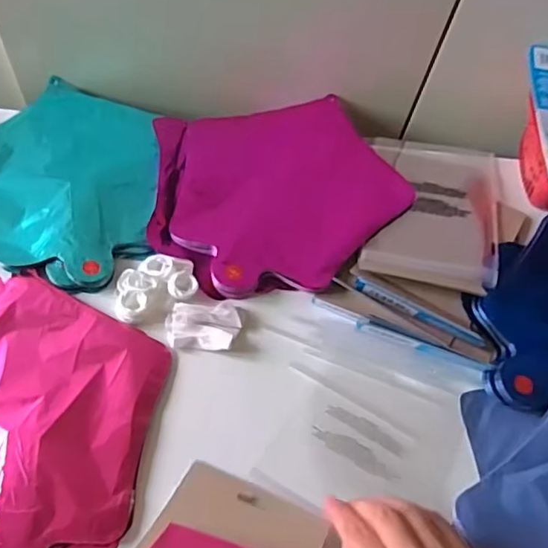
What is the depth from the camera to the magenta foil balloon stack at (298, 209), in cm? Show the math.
Opposite edges: (156, 197), (414, 197)
Real span across the line of sight: about 25.6 cm
Apparent span = 414 - 156 = 258 px
Focal length: about 550 px
Depth = focal length * real span / apparent span = 550 * 25.6 / 258 = 54.6 cm
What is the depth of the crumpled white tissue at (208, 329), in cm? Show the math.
Opposite edges: (164, 328), (242, 326)
Real span across the line of sight: about 6.8 cm
Apparent span = sqrt((242 - 164)^2 + (328 - 326)^2) = 78 px
Depth = focal length * real span / apparent span = 550 * 6.8 / 78 = 47.9 cm
